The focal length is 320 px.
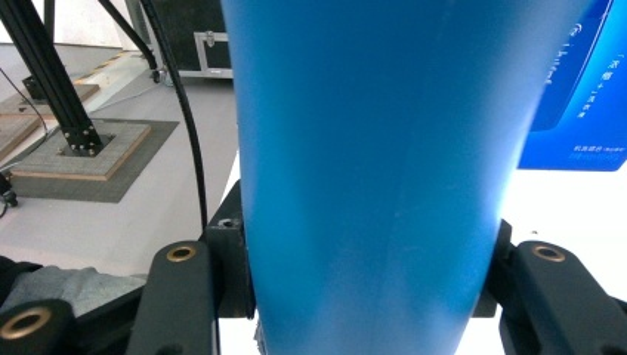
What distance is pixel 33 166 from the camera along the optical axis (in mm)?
1357

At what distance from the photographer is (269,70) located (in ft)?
0.151

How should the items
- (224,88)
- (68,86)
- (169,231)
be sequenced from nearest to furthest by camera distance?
(169,231), (68,86), (224,88)

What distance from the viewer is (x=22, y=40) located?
1125mm

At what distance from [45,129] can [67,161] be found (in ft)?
1.209

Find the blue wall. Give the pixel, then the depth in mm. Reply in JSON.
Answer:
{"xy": [363, 184], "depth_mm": 50}

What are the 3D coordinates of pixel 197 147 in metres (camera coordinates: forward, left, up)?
(0.429, 0.154, 0.040)

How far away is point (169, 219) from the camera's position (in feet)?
3.847

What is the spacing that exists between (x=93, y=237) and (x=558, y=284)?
1.331 meters

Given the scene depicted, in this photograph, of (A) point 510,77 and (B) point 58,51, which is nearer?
(A) point 510,77

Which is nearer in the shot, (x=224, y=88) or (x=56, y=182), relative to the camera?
(x=56, y=182)

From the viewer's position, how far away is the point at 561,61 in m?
0.248

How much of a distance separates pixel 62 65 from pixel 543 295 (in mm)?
1636

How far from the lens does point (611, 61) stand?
24.7 cm

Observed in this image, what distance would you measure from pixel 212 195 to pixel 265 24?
1.270 m

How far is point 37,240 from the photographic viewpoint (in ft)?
3.601

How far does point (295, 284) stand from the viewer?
0.209ft

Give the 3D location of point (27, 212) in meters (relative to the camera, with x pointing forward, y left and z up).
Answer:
(1.196, 1.070, -0.133)
